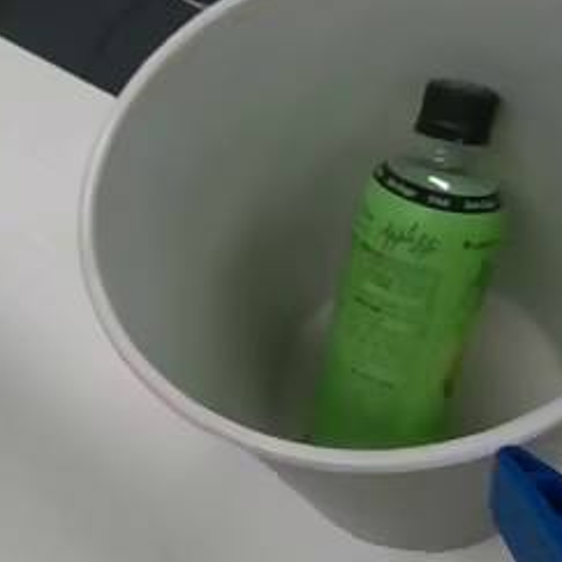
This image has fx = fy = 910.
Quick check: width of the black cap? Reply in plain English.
The black cap is approximately 28 mm in width.
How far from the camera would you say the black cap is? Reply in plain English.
The picture puts the black cap at a depth of 371 mm.
